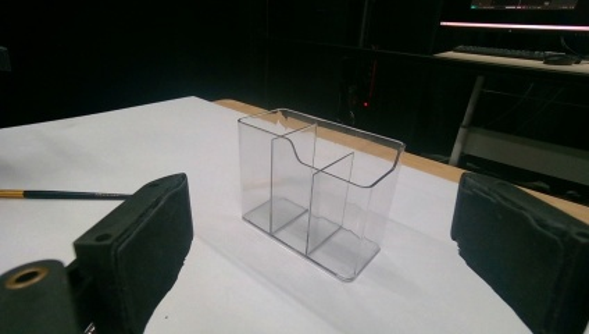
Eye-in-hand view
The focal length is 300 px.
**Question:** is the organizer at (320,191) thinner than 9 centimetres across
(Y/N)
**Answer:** N.

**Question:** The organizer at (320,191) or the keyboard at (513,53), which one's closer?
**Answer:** That's the organizer.

